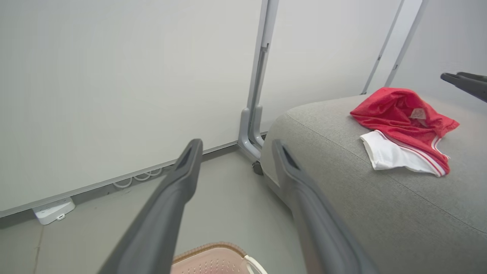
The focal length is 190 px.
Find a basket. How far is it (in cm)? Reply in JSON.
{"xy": [218, 258], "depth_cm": 39.3}
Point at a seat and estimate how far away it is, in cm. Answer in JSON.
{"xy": [413, 214], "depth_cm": 31.0}
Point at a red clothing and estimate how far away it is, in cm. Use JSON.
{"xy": [393, 112], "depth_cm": 42.5}
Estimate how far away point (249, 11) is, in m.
0.595
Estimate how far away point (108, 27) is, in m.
0.412
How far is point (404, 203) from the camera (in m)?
0.323
